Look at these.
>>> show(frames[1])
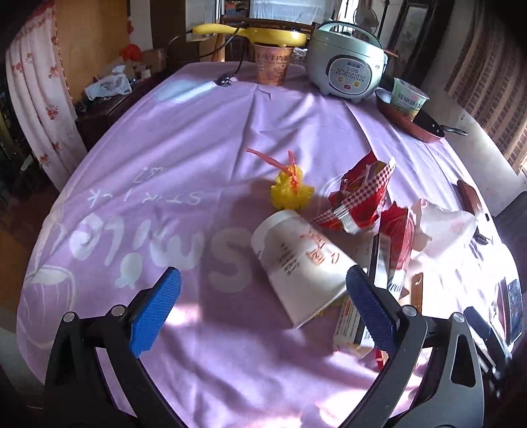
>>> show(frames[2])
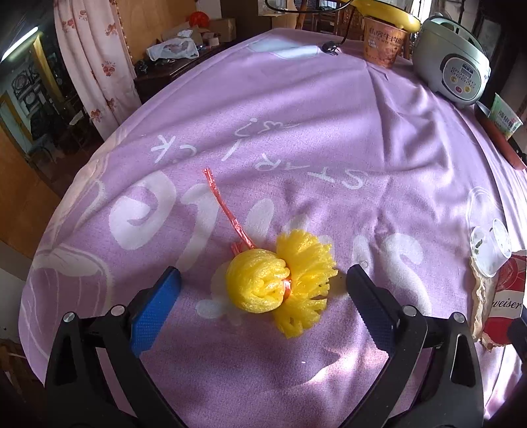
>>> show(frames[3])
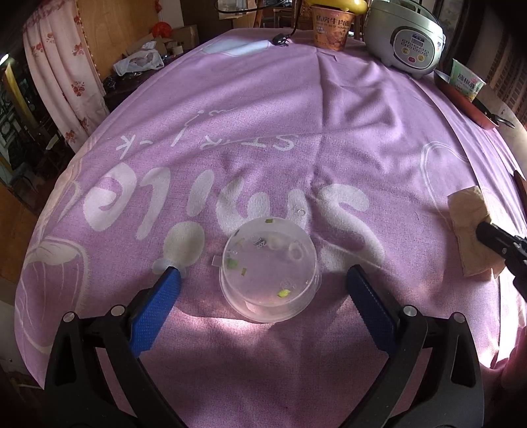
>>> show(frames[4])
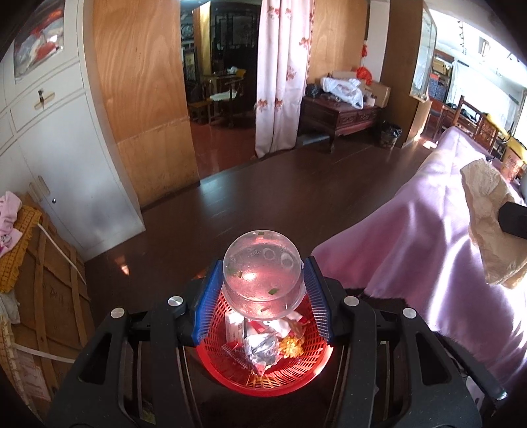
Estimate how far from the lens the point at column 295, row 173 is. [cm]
153.5 cm
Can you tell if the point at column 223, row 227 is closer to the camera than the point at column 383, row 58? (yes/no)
yes
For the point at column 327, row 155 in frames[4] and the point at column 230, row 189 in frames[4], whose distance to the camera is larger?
the point at column 327, row 155 in frames[4]
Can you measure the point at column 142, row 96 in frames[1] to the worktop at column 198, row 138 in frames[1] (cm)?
178.0 cm
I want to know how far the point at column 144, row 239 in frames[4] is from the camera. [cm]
104.0 cm
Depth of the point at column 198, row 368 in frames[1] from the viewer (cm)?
12.6 cm
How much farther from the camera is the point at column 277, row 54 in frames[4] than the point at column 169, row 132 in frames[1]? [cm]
94.7 cm
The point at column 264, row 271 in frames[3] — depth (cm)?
9.4 cm
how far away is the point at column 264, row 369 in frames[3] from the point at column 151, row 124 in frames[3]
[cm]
23.8 cm
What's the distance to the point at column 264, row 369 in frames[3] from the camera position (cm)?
8.5 cm
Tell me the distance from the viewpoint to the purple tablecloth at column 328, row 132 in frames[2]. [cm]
17.1 cm
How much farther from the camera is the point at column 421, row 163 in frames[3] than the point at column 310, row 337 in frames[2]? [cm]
6.6 cm
